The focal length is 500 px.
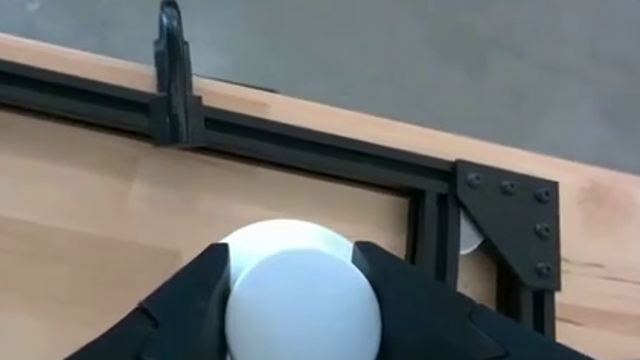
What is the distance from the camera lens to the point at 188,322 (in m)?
0.068

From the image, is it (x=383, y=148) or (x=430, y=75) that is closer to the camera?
(x=383, y=148)

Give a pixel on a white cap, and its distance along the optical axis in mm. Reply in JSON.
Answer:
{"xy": [302, 324], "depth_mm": 83}

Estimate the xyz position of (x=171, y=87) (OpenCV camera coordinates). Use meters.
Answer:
(-0.073, -0.045, 0.236)

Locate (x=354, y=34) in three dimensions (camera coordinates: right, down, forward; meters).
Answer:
(0.091, -0.405, 1.409)

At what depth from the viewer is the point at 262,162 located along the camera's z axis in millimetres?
271

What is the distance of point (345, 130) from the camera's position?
0.284 metres

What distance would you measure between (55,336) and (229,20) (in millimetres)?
1196

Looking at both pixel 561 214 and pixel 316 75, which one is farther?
pixel 316 75

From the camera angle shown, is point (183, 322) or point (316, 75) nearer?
point (183, 322)

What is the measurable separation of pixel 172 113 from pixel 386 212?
0.130m

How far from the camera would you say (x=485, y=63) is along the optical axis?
1.524 meters

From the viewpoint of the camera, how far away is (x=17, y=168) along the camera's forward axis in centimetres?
23.2

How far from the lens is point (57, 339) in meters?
0.217

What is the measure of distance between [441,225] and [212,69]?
3.517 feet

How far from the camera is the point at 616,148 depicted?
1.581 m

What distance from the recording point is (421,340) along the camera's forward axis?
0.077 metres

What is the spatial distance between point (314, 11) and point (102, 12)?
566mm
